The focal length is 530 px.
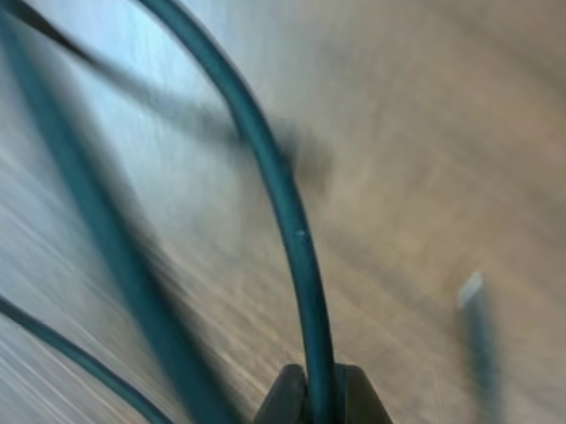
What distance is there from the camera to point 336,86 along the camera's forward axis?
0.703ft

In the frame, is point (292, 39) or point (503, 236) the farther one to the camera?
point (292, 39)

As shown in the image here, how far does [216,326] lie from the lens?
206 millimetres

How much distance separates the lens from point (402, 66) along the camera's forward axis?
0.21m

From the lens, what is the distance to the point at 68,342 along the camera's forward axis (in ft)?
0.70

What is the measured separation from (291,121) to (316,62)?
0.03 meters

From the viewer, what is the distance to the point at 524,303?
0.635 feet

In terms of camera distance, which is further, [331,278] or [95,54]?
[95,54]

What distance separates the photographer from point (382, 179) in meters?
0.21

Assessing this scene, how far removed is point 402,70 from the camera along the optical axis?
0.21 metres

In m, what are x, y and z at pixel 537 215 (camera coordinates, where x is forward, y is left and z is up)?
(0.198, -0.100, -0.001)

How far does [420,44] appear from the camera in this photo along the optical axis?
21.3 centimetres

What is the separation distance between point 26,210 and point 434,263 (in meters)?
0.17

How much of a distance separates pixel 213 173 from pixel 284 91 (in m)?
0.04

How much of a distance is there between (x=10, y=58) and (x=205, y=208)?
4.33 inches

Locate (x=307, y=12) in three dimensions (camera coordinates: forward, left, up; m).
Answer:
(0.221, -0.011, 0.085)

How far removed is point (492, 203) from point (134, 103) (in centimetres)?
15.2

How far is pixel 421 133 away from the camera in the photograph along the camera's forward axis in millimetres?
208

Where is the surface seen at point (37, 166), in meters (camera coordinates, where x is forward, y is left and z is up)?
(0.224, 0.101, 0.019)

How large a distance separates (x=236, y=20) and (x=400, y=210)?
0.11 m

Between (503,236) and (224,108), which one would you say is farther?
(224,108)
